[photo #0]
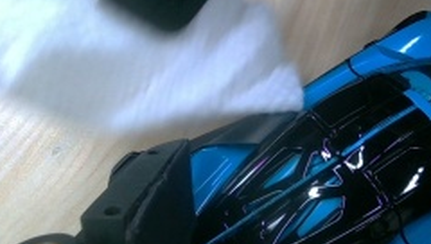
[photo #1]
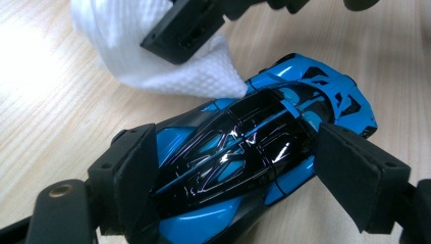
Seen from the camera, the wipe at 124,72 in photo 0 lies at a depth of 11.9 centimeters.
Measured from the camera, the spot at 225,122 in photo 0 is 10.6 centimeters away.
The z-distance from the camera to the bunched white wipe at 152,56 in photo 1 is 11.7 centimeters.
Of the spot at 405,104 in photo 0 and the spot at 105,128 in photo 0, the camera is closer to the spot at 405,104 in photo 0.
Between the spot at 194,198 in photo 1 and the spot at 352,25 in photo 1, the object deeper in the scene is the spot at 352,25 in photo 1.
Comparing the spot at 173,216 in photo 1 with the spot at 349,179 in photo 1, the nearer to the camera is the spot at 349,179 in photo 1.
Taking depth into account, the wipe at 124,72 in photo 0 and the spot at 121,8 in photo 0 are 1.8 centimeters apart.
